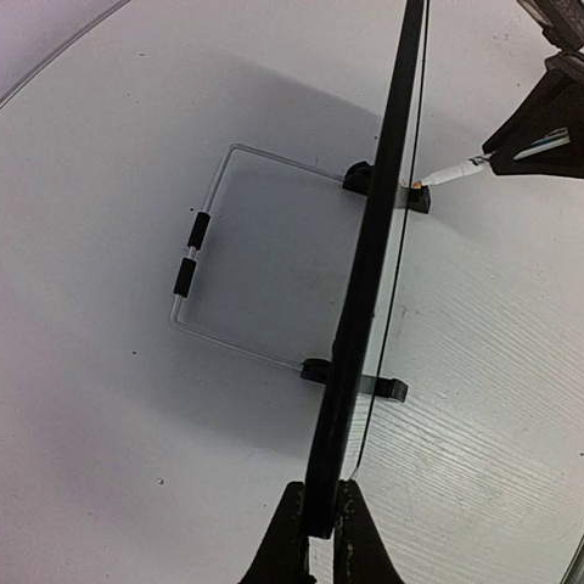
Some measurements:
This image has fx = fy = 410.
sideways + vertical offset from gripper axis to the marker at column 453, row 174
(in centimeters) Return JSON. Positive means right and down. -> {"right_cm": 8.5, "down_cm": -4.0}
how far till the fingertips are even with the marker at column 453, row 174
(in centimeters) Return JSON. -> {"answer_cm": 20.9}
